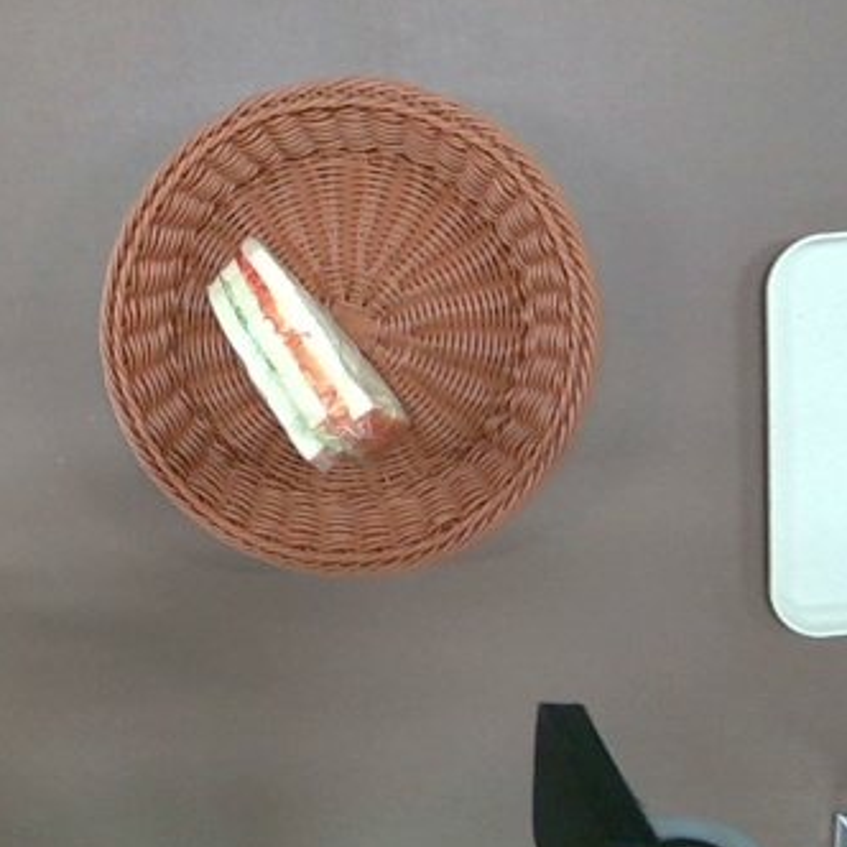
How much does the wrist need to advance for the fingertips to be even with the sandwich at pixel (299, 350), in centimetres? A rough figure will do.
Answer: It's 39 cm.
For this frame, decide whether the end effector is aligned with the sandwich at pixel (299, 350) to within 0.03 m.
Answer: Yes.
